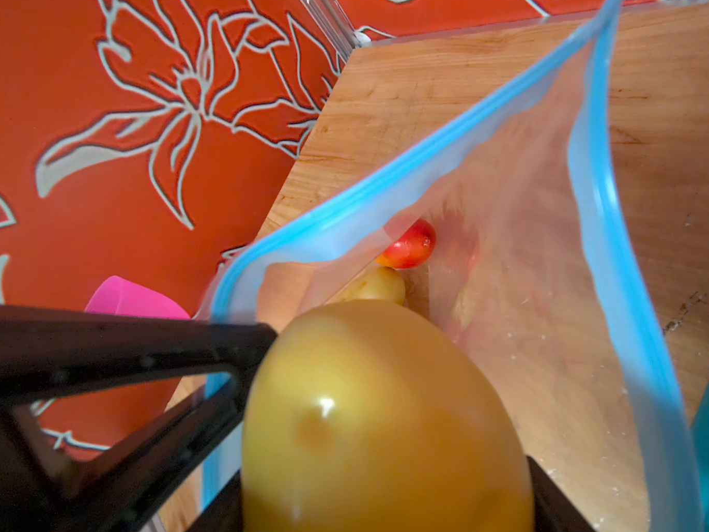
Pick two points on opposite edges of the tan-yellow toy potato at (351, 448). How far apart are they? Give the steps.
Real size: about 5.9 cm
Edge pixels: (243, 448), (521, 448)
Size in pixels = 521 - 243 = 278 px
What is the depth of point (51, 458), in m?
0.090
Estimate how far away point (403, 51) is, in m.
0.527
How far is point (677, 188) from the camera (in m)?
0.274
